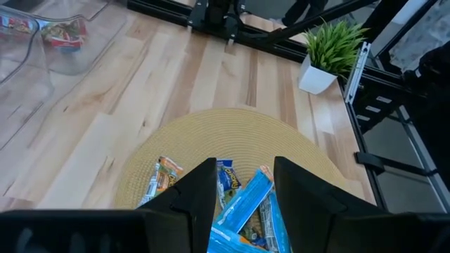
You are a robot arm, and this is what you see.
> Find: distance between gripper tips and the blue bar @ column 245, row 204.
About 7.8 inches
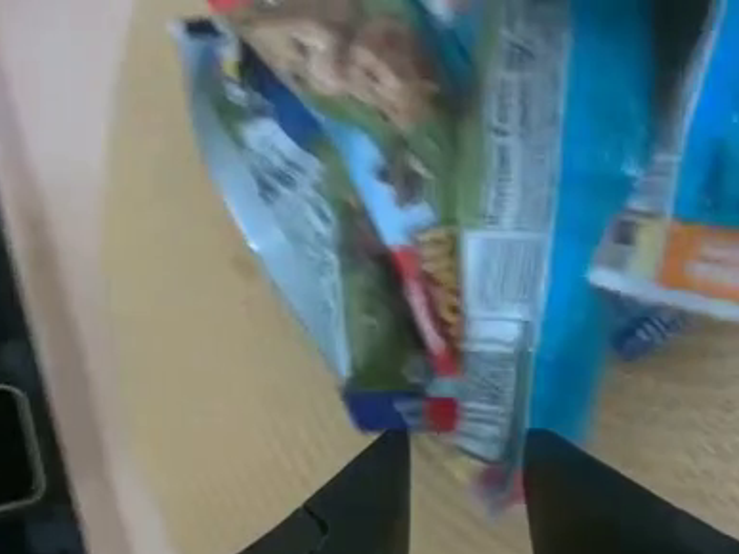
> Find: distance between gripper tips and the blue-white bar @ column 487, row 409.
About 0.4 inches
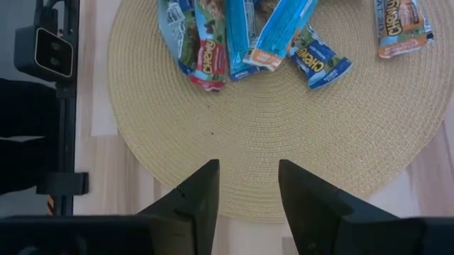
> Find: distance between gripper tips and the bars @ column 273, row 39.
About 5.8 inches
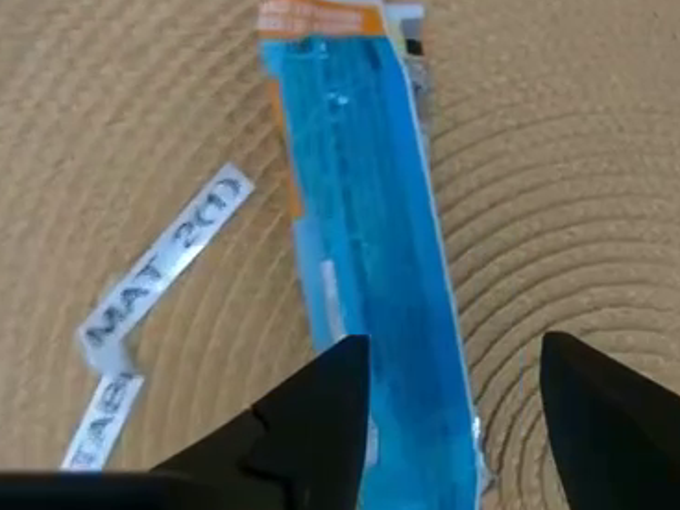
> Find: distance between gripper tips and the white label @ column 170, row 263.
About 3.0 inches
